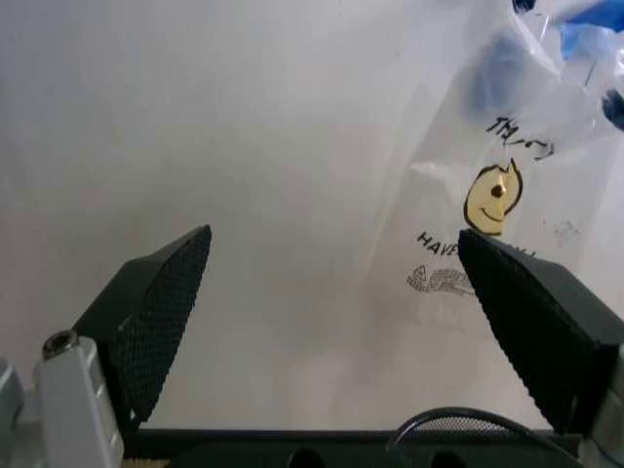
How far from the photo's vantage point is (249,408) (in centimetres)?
58.8

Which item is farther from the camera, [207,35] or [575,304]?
[207,35]

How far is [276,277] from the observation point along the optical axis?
0.524 metres

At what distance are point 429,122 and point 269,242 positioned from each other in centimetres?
28.1

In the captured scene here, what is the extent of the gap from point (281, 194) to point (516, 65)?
1.232 feet

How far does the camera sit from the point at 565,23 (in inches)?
17.65

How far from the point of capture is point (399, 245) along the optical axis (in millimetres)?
522

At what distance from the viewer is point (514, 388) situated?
2.011 ft

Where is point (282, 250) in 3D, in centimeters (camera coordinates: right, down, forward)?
(-4.1, 1.6, 51.2)

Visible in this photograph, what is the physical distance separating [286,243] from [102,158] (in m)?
0.285

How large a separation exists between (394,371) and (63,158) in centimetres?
59.7

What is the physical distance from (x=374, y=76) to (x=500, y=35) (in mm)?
185

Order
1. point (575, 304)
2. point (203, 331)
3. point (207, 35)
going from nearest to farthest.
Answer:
point (575, 304)
point (207, 35)
point (203, 331)

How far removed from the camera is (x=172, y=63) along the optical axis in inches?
17.10

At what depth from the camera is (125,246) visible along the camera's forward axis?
497mm

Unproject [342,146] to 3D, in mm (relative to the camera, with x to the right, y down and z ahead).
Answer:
(52, -101, 476)

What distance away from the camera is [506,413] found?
628 millimetres

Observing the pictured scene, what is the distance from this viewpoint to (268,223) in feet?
1.641

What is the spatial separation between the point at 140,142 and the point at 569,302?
1.648 feet

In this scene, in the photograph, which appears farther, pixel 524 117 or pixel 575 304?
pixel 524 117

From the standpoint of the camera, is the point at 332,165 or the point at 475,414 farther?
the point at 475,414

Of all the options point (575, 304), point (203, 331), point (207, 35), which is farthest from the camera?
point (203, 331)

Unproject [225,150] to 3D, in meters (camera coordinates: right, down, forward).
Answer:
(-0.121, -0.095, 0.468)
